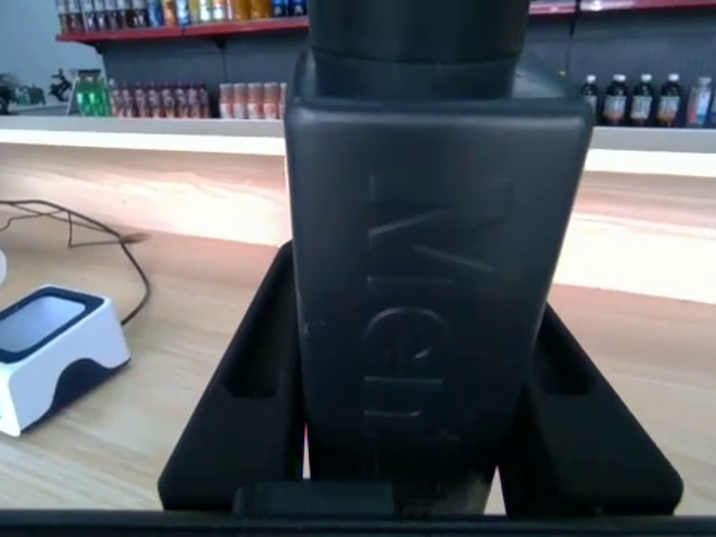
Q: Which is at a greater distance from the camera, the spot at pixel column 130, row 85 or the pump bottle near column 433, row 254?
[a] the spot at pixel column 130, row 85
[b] the pump bottle near column 433, row 254
A: a
Q: i need the depth for the spot at pixel column 27, row 251
[a] 72.6 cm
[b] 165.4 cm
[c] 109.6 cm
[d] 48.1 cm
A: a
Q: What's the as-the-crow-flies distance from the spot at pixel column 419, row 425 to the pump bottle near column 433, row 254?
[a] 7.1 cm
[b] 3.3 cm
A: b
Q: Which one is closer up, the spot at pixel column 255, row 66 or the spot at pixel column 325, row 70?
[a] the spot at pixel column 325, row 70
[b] the spot at pixel column 255, row 66
A: a
Q: From this vantage point, how far off is the spot at pixel column 419, row 425?
[a] 4.0 cm
[b] 8.2 cm
A: b
Q: Give me the range from the camera to the spot at pixel column 567, row 118.
[a] 24.6 cm
[b] 15.0 cm
[c] 9.1 cm
[d] 5.5 cm
A: d
Q: Please tell me the depth of the spot at pixel column 44, row 407 as seen from the camera.
[a] 21.6 cm
[b] 37.4 cm
A: b
Q: What is the Euclidean distance between the spot at pixel column 325, row 70 and the spot at pixel column 27, row 251?
[a] 748.5 cm
[b] 359.1 cm
[c] 172.3 cm
[d] 82.6 cm
A: d
